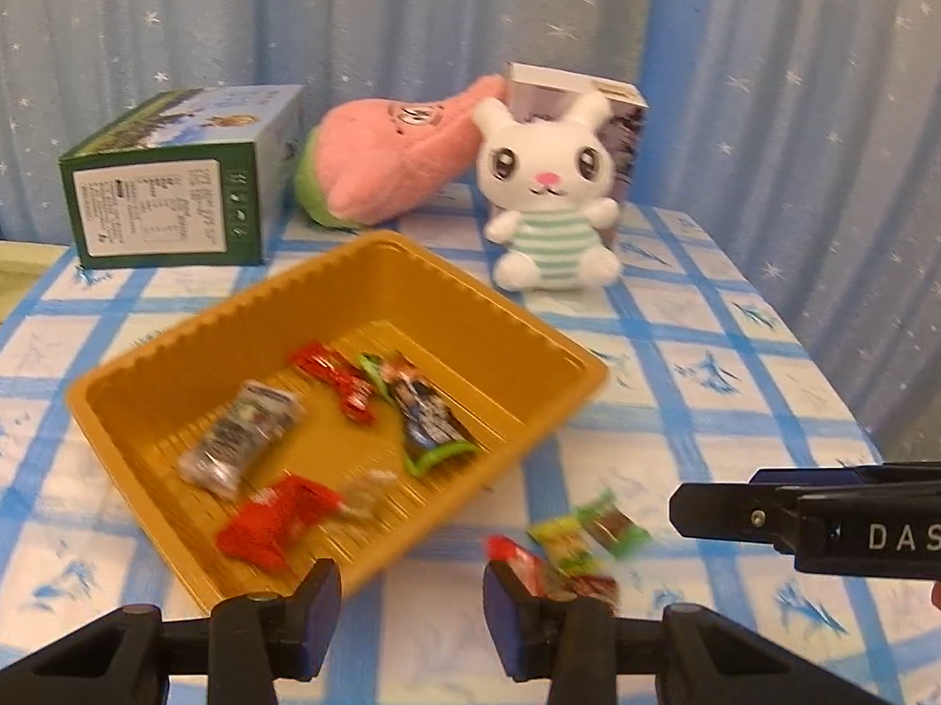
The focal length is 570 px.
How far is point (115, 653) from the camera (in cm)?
7.4
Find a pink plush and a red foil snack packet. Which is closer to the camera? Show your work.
Pink plush: pixel (379, 156), depth ~ 50.1 cm
Red foil snack packet: pixel (276, 514), depth ~ 30.3 cm
Comparison: 30.3 < 50.1
Answer: red foil snack packet
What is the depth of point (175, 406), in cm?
35.6
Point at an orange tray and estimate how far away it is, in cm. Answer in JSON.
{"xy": [510, 376], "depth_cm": 39.0}
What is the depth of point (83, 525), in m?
0.31
